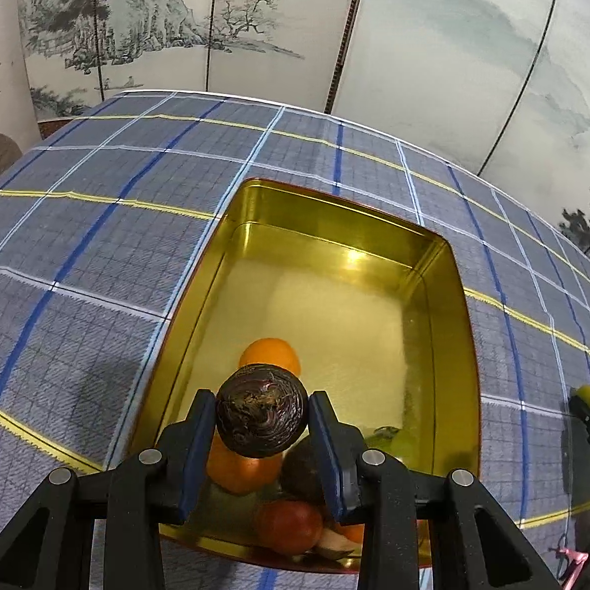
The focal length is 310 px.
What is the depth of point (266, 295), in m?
0.220
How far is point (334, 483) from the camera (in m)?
0.070
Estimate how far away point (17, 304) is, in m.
0.190
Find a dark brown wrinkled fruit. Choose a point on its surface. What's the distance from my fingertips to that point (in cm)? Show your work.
Where the fingertips would meet: at (258, 398), depth ≈ 13.1 cm
Dark brown wrinkled fruit: at (263, 400), depth ≈ 10.8 cm
Ahead = object depth − fingertip depth = 10.8 − 13.1 = -2.3 cm
Right of the fingertips ≈ 0.2 cm
Down from the fingertips ≈ -0.5 cm
Distance = √(ahead² + right² + down²) = √((-2.3)² + 0.2² + (-0.5)²) = 2.4 cm
